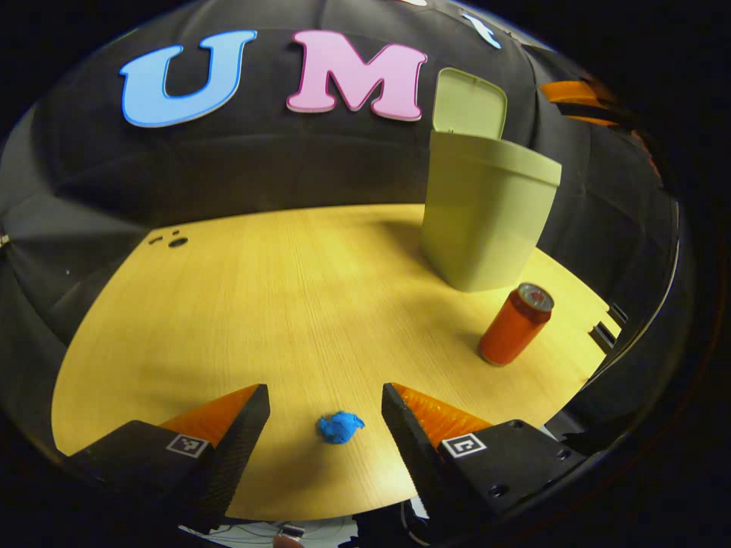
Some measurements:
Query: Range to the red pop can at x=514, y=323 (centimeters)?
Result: 22.6
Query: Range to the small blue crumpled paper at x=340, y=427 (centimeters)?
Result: 17.2
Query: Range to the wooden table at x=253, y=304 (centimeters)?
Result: 30.7
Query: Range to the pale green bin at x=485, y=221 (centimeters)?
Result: 32.2
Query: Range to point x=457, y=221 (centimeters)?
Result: 36.7
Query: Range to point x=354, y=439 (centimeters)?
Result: 17.4
